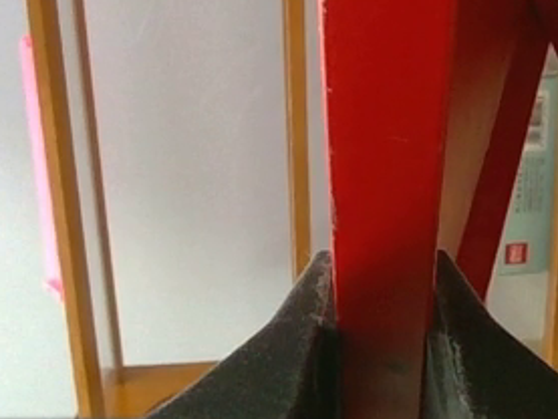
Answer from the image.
### depth of point (57,375) relative to point (530,242), how much more
Measure in centimetres. A rough figure will do. Say it as you would aloud.
twenty-nine centimetres

### What depth would a depth sensor at the camera report for point (550,321) in centimetres? A rough figure will do. Say it as you would aloud.
forty-six centimetres

### What's the camera's distance to point (234,270) in centimetres? A rough figure will do. Say it as you would aloud.
seventy-two centimetres

### What is the direct line distance between point (516,409) and point (117,89) in centimetres? A rough figure will do. Say it as you would aloud.
sixty-one centimetres

### Point (516,409) is how far from the camera in centimetres? A rough figure will do. Say it as you would aloud.
eight centimetres

